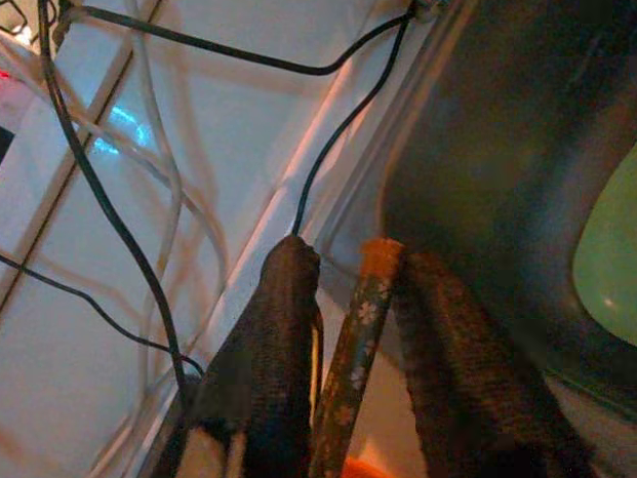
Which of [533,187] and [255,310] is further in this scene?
[533,187]

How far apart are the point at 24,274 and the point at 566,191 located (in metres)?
0.442

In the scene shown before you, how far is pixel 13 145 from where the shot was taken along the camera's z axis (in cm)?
30.3

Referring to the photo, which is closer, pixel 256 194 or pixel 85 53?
pixel 85 53

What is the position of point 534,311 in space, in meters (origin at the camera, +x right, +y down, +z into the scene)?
(0.153, 0.051, 0.290)

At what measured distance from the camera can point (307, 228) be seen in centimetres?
37.0

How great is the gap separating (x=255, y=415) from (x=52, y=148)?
0.330 meters

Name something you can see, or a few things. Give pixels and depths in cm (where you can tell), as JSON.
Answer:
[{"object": "patterned utensil handle", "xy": [356, 371], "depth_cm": 8.9}, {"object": "black cables", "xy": [125, 234]}]

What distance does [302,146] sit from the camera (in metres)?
0.385

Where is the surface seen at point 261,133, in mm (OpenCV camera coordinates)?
(-52, -95, 377)

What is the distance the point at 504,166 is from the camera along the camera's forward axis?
1.050ft

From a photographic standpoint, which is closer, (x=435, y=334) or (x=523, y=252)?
(x=435, y=334)

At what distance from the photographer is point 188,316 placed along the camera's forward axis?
39.1 centimetres

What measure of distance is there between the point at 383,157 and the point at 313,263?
225mm

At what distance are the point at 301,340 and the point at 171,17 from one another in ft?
1.132

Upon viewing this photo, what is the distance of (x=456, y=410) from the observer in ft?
0.204

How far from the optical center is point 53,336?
0.354 metres

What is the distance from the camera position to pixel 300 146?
1.268 ft
